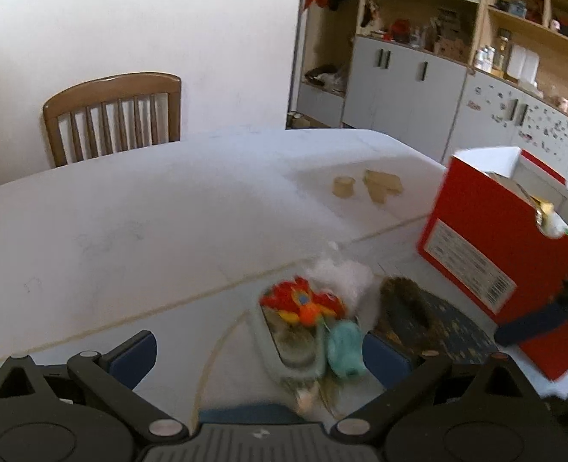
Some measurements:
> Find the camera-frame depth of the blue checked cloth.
I'd need a view that shows the blue checked cloth, and this one doesn't.
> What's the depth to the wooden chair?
914 mm.
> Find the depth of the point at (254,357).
196 mm.
